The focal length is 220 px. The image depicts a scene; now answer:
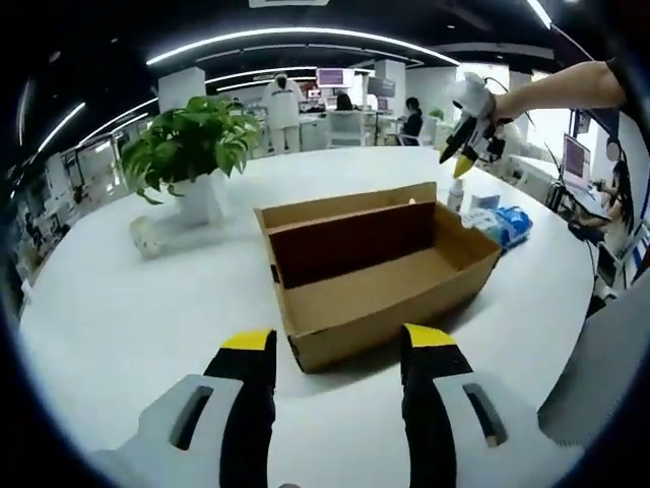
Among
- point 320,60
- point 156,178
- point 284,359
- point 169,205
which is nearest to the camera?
point 284,359

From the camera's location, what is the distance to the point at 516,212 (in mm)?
387

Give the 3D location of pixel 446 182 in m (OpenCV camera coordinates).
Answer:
(0.400, -0.190, 0.676)

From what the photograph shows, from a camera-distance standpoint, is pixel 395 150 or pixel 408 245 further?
pixel 395 150

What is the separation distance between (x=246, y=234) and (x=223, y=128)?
0.248 m

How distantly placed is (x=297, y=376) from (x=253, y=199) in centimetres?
48.2

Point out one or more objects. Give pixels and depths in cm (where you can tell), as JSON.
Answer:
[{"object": "potted plant", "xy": [193, 143], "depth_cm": 33.3}, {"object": "brown cardboard shoe box", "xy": [378, 266], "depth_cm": 34.3}, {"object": "grey chair", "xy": [598, 376]}, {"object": "tissue pack", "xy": [505, 224], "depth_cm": 34.9}]

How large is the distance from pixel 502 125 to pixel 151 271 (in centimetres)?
76.0

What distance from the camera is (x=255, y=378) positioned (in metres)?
0.066

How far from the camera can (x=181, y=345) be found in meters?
0.213

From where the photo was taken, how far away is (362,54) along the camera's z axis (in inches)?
179.47

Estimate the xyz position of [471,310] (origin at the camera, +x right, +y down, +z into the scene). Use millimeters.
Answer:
(205, 111, 259)

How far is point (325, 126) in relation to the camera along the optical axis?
2857mm

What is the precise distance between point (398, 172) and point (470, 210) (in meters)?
0.413

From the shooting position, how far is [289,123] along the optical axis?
7.943ft

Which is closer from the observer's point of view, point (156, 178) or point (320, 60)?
point (156, 178)

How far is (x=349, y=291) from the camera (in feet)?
0.996

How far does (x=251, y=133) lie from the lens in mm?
474
